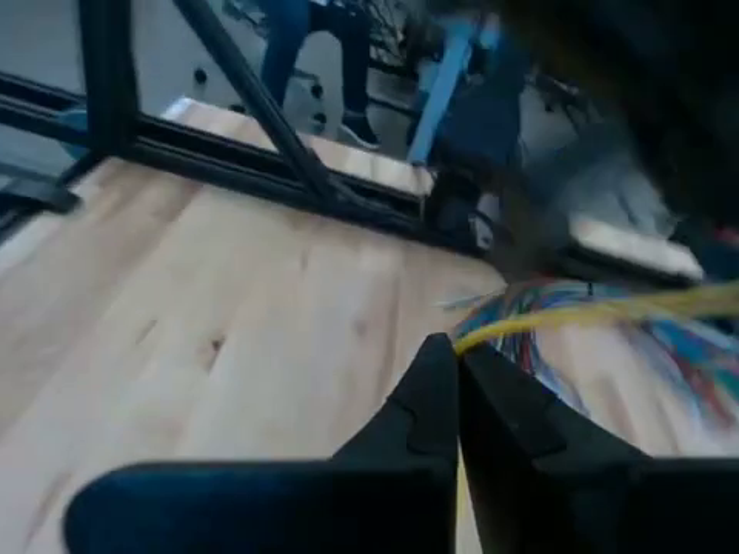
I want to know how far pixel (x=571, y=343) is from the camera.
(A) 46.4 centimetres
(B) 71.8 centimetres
A
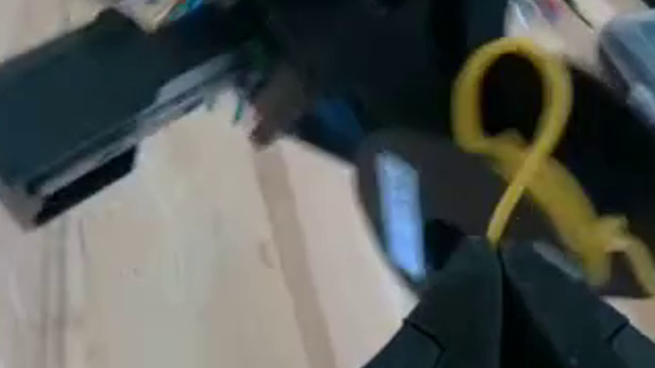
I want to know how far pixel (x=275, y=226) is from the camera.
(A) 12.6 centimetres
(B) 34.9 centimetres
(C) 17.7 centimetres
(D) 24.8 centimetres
B
